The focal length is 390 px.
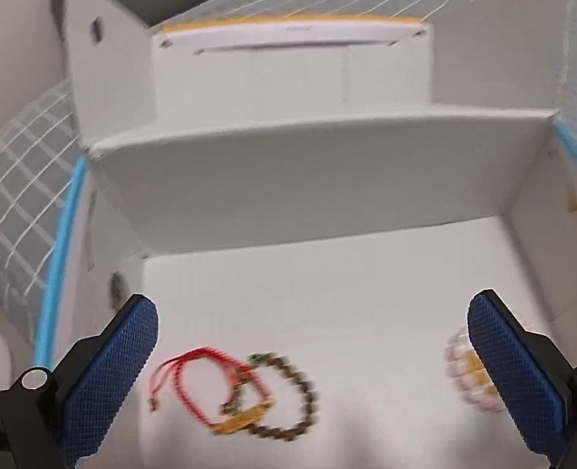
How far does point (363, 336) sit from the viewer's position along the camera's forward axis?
0.264 meters

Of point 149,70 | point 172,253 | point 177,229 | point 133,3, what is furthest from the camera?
point 133,3

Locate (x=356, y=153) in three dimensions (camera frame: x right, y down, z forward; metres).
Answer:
(0.043, -0.051, 0.239)

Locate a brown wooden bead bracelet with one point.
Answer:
[291, 399]

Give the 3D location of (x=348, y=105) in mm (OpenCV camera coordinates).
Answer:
(70, -151, 431)

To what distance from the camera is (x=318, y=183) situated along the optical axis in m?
0.257

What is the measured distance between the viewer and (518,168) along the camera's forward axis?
0.268m

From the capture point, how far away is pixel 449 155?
249 mm

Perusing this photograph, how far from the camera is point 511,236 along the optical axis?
1.011 feet

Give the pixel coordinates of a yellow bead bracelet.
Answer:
[246, 418]

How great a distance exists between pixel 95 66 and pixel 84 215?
4.40 inches

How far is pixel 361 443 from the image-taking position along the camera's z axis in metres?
0.220

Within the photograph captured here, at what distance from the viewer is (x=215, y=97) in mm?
414

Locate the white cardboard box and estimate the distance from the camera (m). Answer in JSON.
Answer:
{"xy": [314, 171], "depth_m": 0.248}

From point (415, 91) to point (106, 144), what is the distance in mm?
366

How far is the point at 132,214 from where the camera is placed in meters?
0.259

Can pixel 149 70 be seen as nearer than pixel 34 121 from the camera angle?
Yes

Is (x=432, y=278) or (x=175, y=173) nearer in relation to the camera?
(x=175, y=173)

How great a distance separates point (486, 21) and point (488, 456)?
0.371 meters

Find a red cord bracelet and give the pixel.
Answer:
[183,375]

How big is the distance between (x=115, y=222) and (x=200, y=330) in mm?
97
